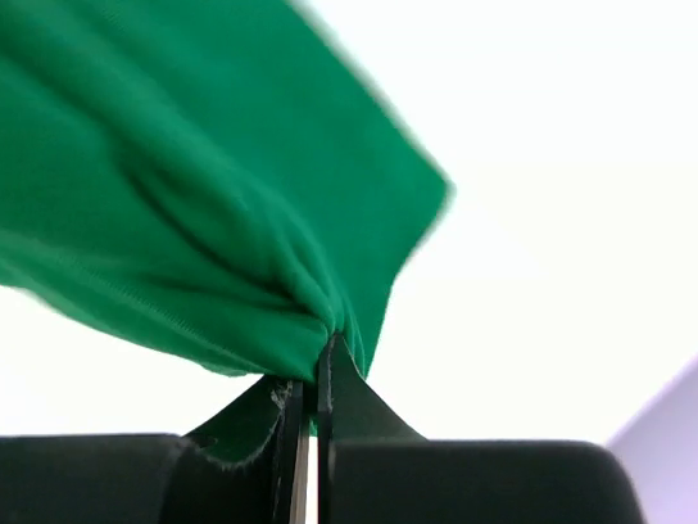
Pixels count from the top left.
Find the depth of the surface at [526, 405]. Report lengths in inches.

12.5

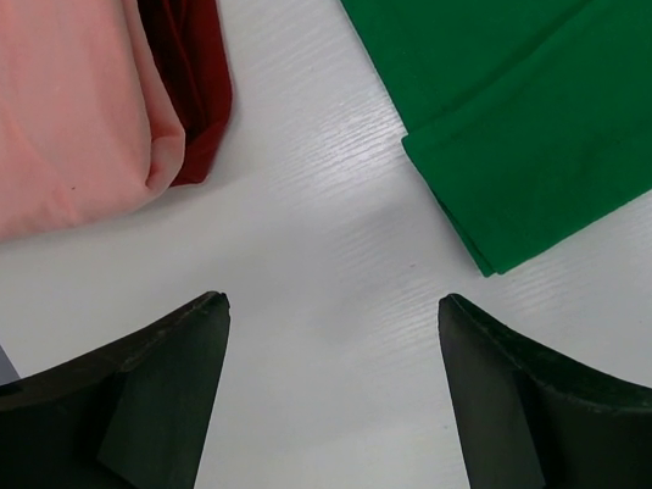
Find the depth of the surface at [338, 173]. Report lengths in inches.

9.3

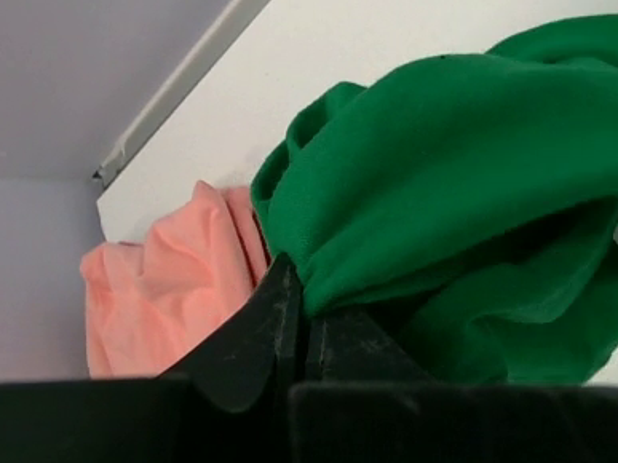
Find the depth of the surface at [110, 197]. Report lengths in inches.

27.0

